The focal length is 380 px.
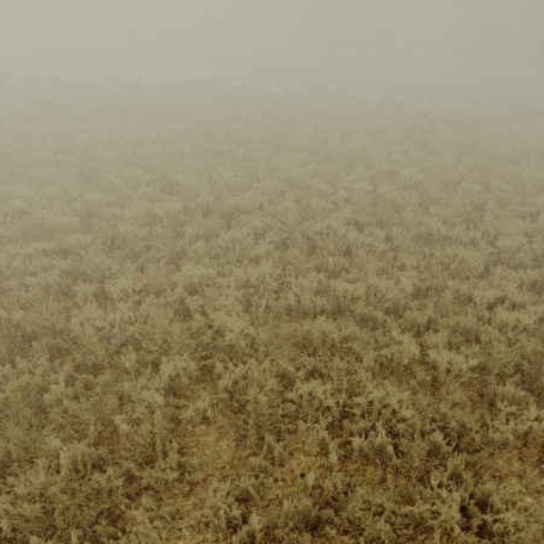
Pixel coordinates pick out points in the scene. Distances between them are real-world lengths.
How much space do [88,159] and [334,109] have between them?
12.0 metres

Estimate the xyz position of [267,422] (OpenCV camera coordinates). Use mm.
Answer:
(-31, 1625, 4016)

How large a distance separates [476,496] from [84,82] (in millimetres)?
28169

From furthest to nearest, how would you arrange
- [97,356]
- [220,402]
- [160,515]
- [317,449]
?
[97,356]
[220,402]
[317,449]
[160,515]

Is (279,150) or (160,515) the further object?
(279,150)

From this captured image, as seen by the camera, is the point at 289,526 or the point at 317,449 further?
the point at 317,449

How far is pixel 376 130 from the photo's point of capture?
1487 cm

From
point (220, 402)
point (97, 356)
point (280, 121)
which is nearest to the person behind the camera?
point (220, 402)

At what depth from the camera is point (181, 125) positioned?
14.9m

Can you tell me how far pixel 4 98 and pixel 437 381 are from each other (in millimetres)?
22365

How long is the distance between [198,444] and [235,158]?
940 cm

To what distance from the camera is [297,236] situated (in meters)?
7.71

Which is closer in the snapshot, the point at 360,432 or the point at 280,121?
the point at 360,432

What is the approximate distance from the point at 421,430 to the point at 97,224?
22.8 feet

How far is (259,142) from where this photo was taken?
14100 millimetres

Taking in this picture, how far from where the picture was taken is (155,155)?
1200cm

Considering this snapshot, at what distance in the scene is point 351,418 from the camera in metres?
4.20

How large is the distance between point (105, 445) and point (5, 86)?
25.8 m

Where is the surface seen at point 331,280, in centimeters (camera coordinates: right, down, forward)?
(103, 17, 641)

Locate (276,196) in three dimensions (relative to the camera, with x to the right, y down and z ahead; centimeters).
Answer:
(14, -170, 888)

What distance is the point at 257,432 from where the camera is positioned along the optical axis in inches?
164
